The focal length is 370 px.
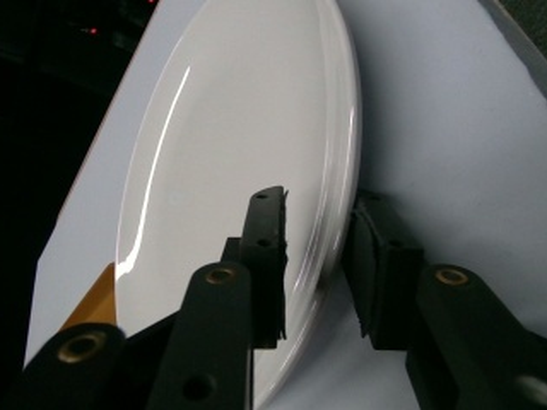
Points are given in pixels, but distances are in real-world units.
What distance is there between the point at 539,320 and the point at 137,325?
18.4 cm

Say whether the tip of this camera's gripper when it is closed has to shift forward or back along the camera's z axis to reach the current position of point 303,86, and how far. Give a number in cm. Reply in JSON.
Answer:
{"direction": "forward", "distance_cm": 2.2}

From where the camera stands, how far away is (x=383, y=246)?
6.7 centimetres

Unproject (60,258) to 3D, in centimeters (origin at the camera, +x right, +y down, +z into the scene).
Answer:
(-29.5, 7.5, 52.1)

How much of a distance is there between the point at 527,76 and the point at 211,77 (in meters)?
0.16

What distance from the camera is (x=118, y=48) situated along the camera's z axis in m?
1.48

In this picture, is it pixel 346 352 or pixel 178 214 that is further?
pixel 178 214

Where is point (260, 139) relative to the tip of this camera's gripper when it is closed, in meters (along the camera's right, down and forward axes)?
(-0.017, -0.035, 0.048)

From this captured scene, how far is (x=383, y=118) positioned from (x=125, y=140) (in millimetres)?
300

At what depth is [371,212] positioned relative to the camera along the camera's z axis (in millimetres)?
79

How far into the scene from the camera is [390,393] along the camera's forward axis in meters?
0.09

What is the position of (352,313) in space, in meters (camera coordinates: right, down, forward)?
(0.023, 0.031, 0.104)

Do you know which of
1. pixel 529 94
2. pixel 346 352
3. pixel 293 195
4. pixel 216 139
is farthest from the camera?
pixel 216 139

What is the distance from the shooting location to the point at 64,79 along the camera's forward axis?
4.471 feet

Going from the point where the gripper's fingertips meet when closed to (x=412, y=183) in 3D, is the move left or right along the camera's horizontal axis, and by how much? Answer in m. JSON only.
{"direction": "right", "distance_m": 0.026}

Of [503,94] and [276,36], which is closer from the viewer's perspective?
[503,94]

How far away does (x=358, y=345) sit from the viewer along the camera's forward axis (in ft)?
0.33

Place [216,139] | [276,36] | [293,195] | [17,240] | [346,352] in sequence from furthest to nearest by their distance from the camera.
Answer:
1. [17,240]
2. [216,139]
3. [276,36]
4. [293,195]
5. [346,352]

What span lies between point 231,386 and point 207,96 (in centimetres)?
18.1

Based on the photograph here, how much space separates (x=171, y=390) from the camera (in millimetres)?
45

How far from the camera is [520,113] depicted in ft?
0.27

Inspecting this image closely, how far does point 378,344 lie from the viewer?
0.07m

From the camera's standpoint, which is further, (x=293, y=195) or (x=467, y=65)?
(x=293, y=195)

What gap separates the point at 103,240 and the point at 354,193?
1.075 ft

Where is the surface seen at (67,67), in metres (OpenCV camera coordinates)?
(-0.746, -0.500, 1.358)

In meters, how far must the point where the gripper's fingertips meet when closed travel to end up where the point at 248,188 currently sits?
0.06
